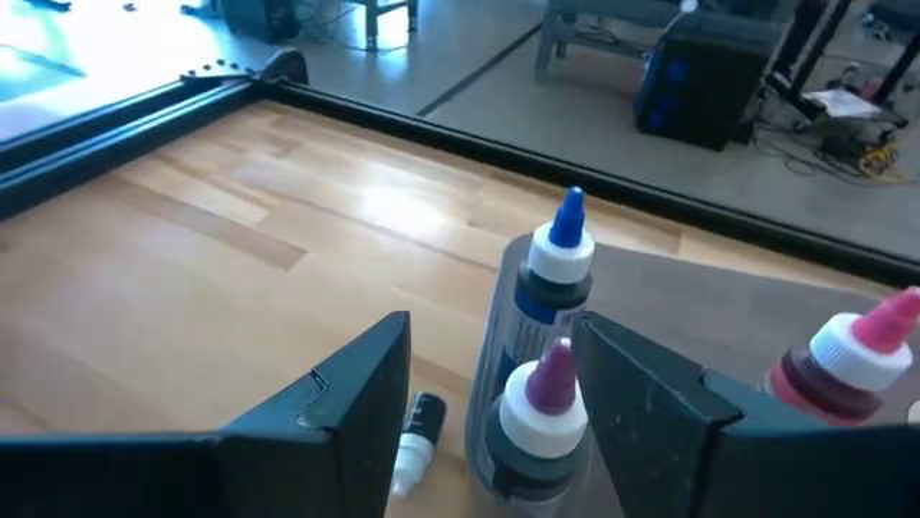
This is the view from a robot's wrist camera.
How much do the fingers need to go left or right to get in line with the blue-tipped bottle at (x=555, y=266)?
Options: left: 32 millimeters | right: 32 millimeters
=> right: 32 millimeters
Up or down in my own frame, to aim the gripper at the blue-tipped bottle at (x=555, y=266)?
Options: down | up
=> down
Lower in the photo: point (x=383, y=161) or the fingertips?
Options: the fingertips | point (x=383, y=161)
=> the fingertips
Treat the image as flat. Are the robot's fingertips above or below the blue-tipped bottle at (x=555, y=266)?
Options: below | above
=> below
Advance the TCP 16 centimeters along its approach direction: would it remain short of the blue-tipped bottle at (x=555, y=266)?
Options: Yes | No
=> No
